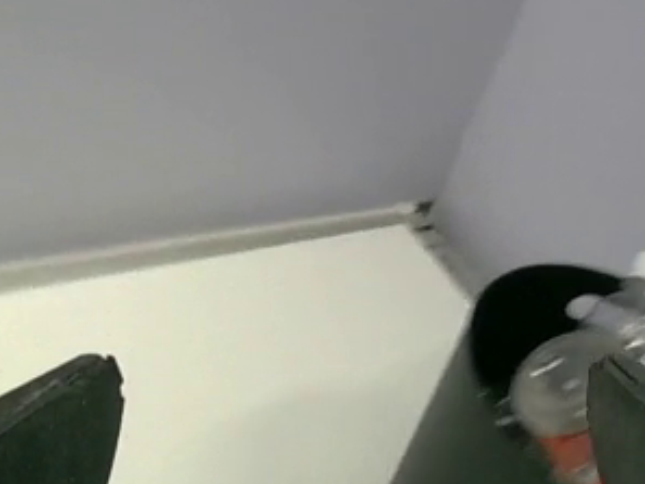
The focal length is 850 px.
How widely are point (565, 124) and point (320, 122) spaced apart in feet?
0.783

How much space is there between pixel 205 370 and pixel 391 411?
6.45 inches

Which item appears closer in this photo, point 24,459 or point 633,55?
point 24,459

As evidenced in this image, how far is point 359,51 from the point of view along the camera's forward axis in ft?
2.575

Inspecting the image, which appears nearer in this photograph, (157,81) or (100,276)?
(157,81)

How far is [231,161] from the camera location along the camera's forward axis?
80.3 cm

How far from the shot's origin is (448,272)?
92.6 centimetres

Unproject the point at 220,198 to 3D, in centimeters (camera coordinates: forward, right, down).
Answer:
(82.8, -9.6, -4.1)

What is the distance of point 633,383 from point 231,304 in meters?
0.671

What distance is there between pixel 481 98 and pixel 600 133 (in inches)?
6.56

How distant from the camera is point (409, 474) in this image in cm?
51.6

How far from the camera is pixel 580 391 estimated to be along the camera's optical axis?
37.8 cm

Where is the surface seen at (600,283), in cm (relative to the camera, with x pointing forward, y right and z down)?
(54.0, 18.1, 2.7)

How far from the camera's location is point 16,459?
0.366 feet

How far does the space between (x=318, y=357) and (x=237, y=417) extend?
0.346 feet

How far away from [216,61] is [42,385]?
24.17 inches

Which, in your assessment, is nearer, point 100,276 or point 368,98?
point 100,276

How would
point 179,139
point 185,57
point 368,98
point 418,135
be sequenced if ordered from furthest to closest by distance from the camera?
point 418,135 → point 368,98 → point 179,139 → point 185,57

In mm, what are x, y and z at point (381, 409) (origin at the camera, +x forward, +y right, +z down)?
(729, 51, 145)

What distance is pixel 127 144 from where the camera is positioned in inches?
28.83

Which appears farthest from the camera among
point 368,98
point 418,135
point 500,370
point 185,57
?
point 418,135

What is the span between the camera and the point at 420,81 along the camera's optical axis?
851 mm

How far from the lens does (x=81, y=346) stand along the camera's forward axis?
69.3 centimetres
